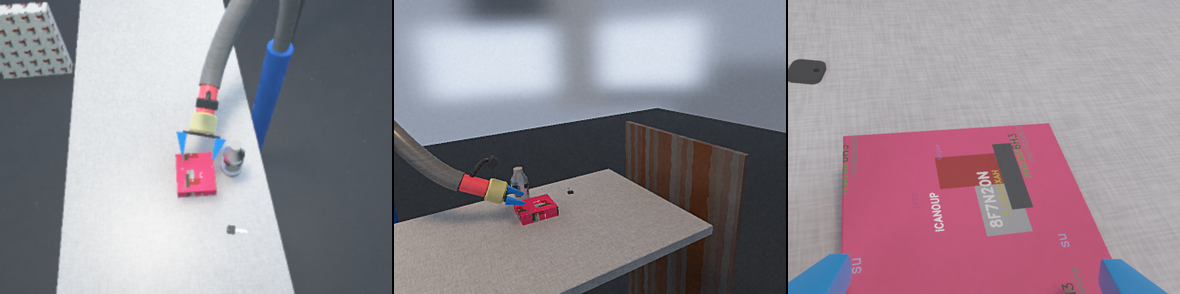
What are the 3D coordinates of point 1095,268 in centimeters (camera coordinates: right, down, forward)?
(4.3, 4.7, 16.9)

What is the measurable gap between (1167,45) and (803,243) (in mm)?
322

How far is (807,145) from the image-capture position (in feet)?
0.796

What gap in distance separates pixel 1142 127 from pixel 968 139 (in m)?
0.136

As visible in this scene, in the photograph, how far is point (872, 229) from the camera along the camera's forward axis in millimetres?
169

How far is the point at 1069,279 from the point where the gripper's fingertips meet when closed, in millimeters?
46

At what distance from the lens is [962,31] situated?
0.348m

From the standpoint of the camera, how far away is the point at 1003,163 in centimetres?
20.3

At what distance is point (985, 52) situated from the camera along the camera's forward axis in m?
0.331

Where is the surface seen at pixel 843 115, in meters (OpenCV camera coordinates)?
(-0.086, -0.020, 0.264)

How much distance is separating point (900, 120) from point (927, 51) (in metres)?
0.080

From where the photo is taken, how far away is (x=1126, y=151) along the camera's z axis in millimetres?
269

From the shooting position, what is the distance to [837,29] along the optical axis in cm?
33.1

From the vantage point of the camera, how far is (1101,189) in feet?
0.802

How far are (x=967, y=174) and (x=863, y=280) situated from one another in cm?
6.6

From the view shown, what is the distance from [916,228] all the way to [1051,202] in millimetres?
59

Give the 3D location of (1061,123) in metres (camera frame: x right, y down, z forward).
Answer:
(0.050, -0.015, 0.281)

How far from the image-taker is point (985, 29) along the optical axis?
0.355m

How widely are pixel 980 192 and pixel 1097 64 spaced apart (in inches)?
7.49
